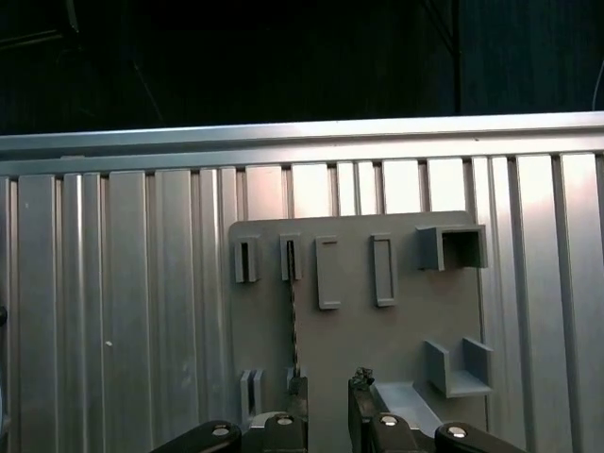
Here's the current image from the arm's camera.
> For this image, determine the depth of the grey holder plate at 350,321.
31.3 centimeters
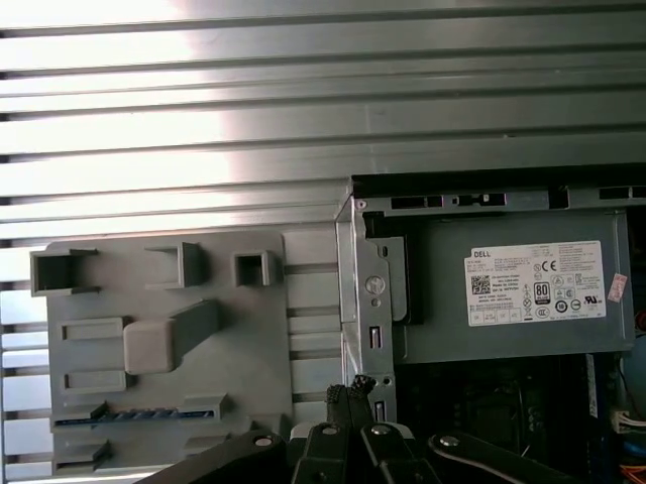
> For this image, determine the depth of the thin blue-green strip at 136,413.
35.3 centimeters
